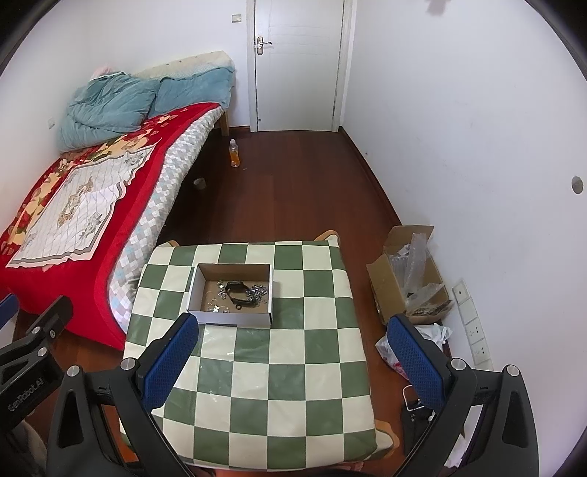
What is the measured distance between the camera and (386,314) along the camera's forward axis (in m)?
0.843

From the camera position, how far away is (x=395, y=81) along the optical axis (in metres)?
1.054

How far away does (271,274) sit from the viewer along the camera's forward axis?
48.6cm

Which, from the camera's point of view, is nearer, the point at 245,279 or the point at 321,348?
the point at 321,348

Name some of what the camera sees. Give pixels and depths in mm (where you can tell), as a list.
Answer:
- table [264,387]: 385 mm
- bed [90,206]
- box [231,294]: 522 mm

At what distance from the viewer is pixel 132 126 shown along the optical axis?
1.284 m

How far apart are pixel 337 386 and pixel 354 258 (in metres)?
0.842

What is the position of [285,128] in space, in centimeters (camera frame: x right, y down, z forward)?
(-7.9, -116.6, 222.5)

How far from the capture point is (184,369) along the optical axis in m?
0.392

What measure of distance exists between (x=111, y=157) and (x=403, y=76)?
1.823 m

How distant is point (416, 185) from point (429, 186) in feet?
0.389

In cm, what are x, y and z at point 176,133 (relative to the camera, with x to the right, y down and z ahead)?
(-67.1, -61.1, 108.5)

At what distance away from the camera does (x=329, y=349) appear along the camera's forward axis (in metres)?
0.444

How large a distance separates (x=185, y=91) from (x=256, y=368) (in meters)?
2.095

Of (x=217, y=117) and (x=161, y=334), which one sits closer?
(x=161, y=334)

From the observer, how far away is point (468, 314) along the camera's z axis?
2.165ft

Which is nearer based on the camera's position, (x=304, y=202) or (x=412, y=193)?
(x=412, y=193)

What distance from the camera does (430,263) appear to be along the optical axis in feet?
2.961
